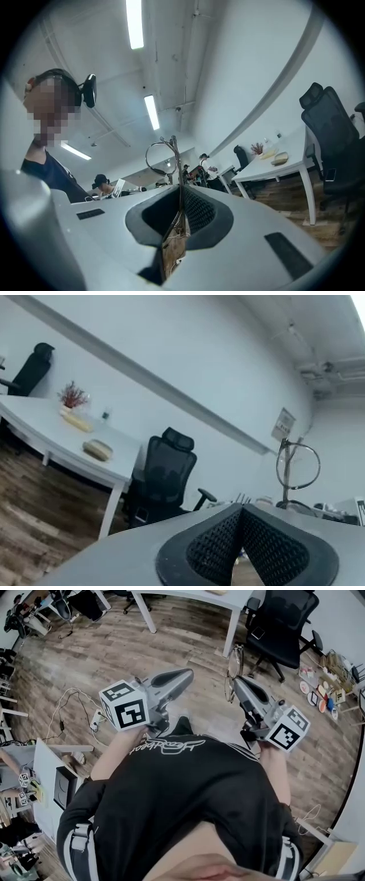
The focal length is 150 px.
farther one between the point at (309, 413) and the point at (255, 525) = The point at (309, 413)
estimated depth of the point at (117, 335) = 139cm
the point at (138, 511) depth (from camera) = 106cm
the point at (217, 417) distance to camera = 195cm
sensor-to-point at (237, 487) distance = 223cm
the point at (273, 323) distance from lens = 149cm
